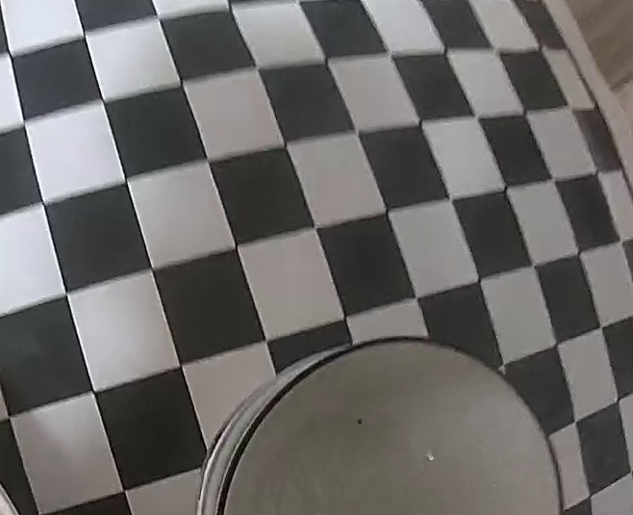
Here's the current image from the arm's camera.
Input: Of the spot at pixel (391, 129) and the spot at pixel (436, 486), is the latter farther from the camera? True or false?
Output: False.
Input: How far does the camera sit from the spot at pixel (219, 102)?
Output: About 28.2 cm.
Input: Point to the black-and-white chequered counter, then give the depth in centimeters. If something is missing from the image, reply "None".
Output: (170, 196), 26.2 cm
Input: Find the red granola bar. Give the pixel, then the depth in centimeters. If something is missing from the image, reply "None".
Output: None
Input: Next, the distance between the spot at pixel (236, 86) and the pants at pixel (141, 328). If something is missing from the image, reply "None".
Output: None
